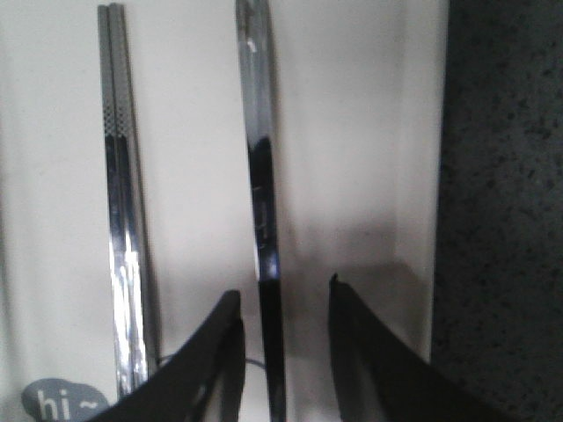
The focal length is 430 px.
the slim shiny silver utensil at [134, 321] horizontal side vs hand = left
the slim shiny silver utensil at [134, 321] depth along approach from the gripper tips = 1.9cm
